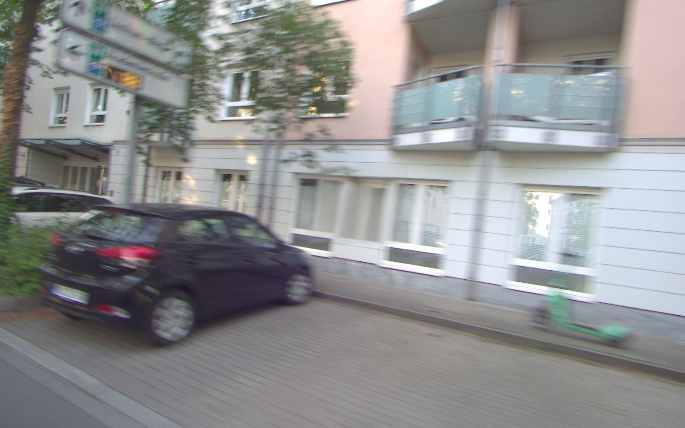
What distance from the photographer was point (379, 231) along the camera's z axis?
9.37 metres

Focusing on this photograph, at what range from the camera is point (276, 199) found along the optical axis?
11.0 metres

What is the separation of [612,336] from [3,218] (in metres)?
8.86

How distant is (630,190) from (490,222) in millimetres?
2355

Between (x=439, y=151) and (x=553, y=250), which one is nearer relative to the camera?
(x=553, y=250)

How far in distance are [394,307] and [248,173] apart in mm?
6878

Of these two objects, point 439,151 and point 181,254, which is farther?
point 439,151

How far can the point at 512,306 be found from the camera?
7758mm

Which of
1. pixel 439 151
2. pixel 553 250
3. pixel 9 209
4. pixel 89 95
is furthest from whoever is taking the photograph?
pixel 89 95

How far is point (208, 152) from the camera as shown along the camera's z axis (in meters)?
12.4

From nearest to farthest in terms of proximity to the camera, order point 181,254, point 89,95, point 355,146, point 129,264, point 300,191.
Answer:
point 129,264 → point 181,254 → point 355,146 → point 300,191 → point 89,95

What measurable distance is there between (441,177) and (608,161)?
2999 mm

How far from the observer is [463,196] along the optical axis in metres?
8.49

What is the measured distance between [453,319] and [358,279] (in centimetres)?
349

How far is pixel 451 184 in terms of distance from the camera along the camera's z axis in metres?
8.80

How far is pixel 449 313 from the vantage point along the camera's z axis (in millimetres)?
6691

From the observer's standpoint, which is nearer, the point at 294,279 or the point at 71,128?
the point at 294,279

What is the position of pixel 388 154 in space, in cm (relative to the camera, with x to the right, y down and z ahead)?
(107, -133, 940)

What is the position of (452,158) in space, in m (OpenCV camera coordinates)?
(2.33, -1.13, 8.65)

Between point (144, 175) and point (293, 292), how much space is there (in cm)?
984

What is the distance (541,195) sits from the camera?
26.1 ft

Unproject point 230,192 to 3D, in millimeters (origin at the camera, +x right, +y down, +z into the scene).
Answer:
(-3377, -626, 12211)

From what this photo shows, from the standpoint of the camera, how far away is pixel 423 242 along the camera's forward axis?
9.06m
